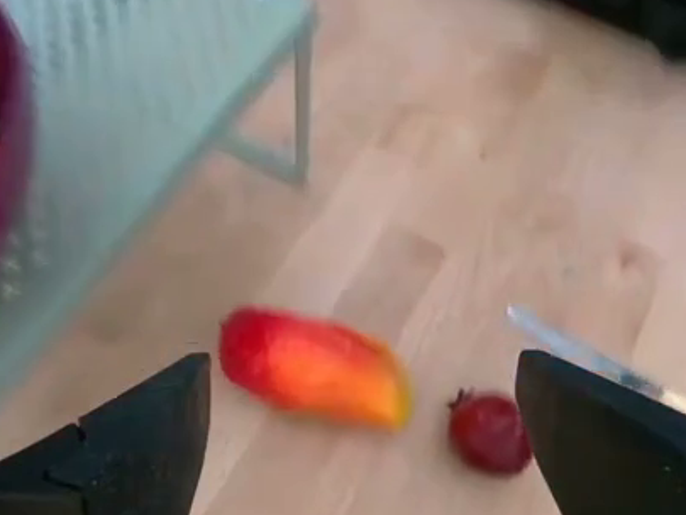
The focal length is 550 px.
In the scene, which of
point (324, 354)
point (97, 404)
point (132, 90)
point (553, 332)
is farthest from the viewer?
point (553, 332)

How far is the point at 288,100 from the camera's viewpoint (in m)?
0.445

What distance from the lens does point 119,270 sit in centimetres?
36.6

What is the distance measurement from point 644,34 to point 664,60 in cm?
2.9

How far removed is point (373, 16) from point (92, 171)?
35.3 centimetres

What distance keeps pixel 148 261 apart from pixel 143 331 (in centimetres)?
5.1

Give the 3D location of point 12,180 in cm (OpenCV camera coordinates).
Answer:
(-10.5, -2.5, 16.8)

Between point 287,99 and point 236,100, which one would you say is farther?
point 287,99

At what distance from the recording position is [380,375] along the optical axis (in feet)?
0.992

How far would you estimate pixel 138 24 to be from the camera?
10.18 inches

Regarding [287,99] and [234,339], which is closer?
[234,339]

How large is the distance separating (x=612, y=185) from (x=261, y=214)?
0.886ft

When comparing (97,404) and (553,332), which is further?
(553,332)

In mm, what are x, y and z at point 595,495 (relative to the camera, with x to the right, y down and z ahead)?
(37, 36, 82)

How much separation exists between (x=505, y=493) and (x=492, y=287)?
13.4cm

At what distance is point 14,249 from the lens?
204 millimetres

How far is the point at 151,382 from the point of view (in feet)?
0.290

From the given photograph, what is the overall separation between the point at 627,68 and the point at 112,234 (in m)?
0.467

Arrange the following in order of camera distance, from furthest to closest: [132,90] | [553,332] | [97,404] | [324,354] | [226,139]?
[226,139] > [553,332] > [97,404] > [324,354] > [132,90]

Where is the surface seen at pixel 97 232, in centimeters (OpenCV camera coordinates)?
(-9.7, -1.0, 21.1)

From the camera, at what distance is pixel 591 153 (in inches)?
17.65

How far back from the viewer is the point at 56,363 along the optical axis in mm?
333

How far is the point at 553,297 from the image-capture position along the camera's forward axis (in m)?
0.387
